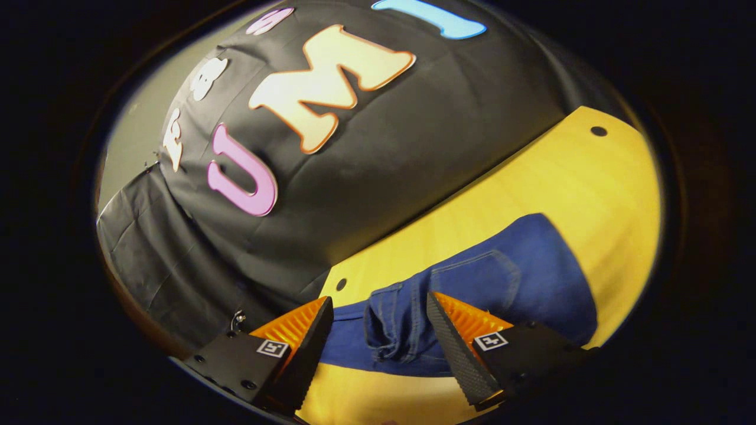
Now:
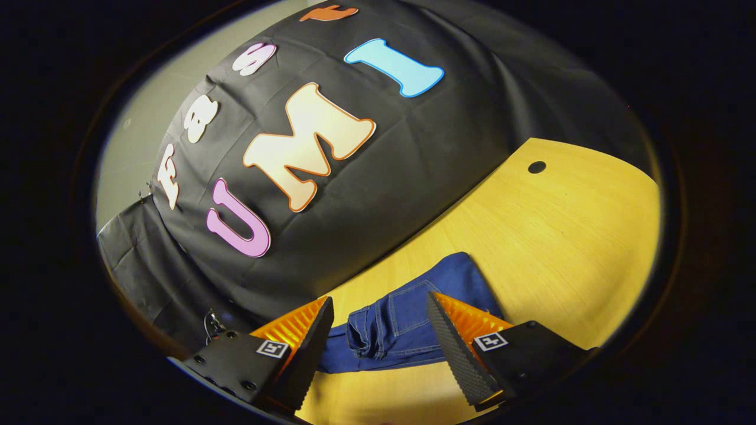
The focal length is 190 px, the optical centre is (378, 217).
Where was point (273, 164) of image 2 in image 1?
[285, 102]
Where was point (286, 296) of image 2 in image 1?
[296, 263]
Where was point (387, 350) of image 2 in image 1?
[421, 350]
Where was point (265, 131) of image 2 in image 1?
[277, 71]
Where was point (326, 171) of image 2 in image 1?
[350, 103]
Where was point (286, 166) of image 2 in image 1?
[300, 101]
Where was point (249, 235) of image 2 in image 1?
[253, 188]
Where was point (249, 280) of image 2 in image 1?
[255, 244]
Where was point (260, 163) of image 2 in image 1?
[269, 103]
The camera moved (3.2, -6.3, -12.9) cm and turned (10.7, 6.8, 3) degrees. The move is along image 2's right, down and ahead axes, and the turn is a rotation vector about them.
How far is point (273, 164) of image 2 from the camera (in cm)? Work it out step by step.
In image 1: (285, 102)
Lens distortion: too large to triangulate
Estimated depth ≈ 49.2 cm
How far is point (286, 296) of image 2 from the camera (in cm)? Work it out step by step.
In image 1: (296, 263)
Lens distortion: too large to triangulate
Estimated depth ≈ 69.3 cm
